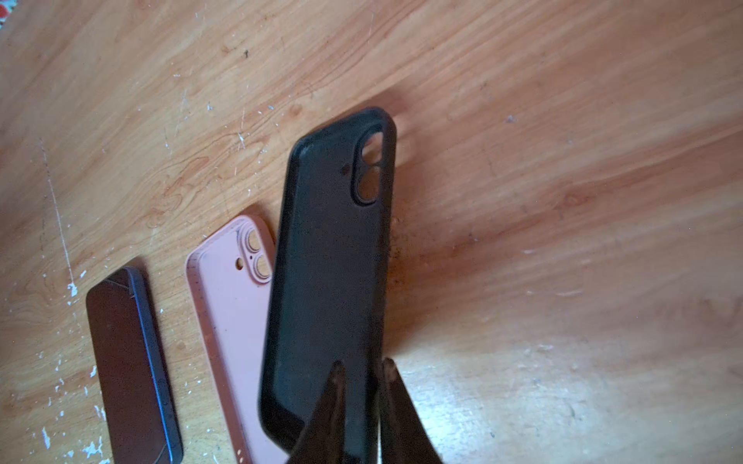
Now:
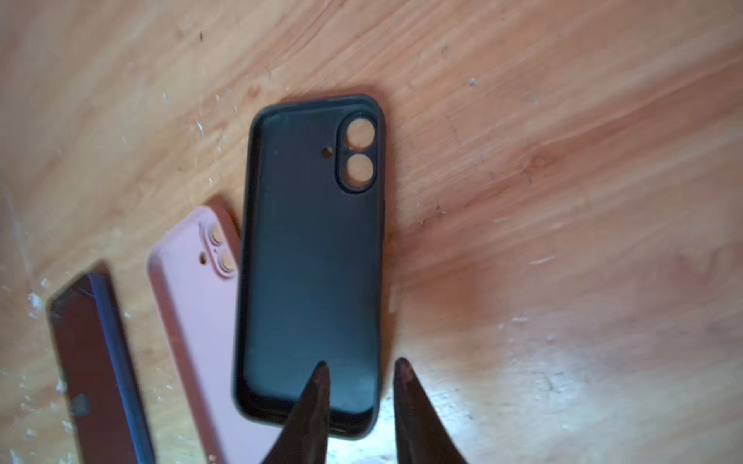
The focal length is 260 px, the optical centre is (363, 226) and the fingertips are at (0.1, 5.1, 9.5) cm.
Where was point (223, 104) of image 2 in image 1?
[265, 120]
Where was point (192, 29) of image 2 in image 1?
[239, 46]
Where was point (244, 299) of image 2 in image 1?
[275, 305]
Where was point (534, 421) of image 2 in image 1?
[555, 444]
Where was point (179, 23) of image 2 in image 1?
[226, 39]
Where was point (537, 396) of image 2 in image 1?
[559, 420]
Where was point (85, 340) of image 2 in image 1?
[120, 331]
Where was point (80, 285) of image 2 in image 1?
[117, 279]
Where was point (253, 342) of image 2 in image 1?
[281, 345]
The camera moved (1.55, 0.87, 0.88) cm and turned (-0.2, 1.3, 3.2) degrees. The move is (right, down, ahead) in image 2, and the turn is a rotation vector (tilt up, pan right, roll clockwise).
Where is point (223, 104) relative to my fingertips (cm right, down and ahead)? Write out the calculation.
Match in image 1: (265, 120)
Lens distortion: small
With the camera's turn undone = (265, 120) rotated by (0.2, -1.3, -3.2) degrees = (252, 124)
Disparity in x = 252 − 223 = 29 px
Pixels from centre = 252 − 363 = -111 px
Depth = (focal length × move right − pixels from centre × move ahead) / disparity = (260 × 1.55 − (-111) × 0.88) / 29 = (403 − (-97.68)) / 29 = 500.68 / 29 = 17.3 cm
Right of the camera ≈ -9.3 cm
Down from the camera ≈ -7.5 cm
From the fingertips = (right, down, depth) − fingertips = (-9.3, -7.5, 17.3) − (0.1, 5.1, 9.5) = (-9.4, -12.6, 7.8) cm
Between the fingers? no
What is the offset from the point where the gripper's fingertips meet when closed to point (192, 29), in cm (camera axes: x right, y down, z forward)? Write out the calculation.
Match in image 1: (239, 46)
Lens distortion: small
With the camera's turn undone = (239, 46) rotated by (0.2, -1.3, -3.2) degrees = (221, 50)
Disparity in x = 221 − 192 = 29 px
Pixels from centre = 221 − 363 = -142 px
Depth = (focal length × move right − pixels from centre × move ahead) / disparity = (260 × 1.55 − (-142) × 0.88) / 29 = (403 − (-124.96)) / 29 = 527.96 / 29 = 18.2 cm
Right of the camera ≈ -12.0 cm
Down from the camera ≈ -12.9 cm
From the fingertips = (right, down, depth) − fingertips = (-12.0, -12.9, 18.2) − (0.1, 5.1, 9.5) = (-12.1, -18.0, 8.7) cm
Between the fingers? no
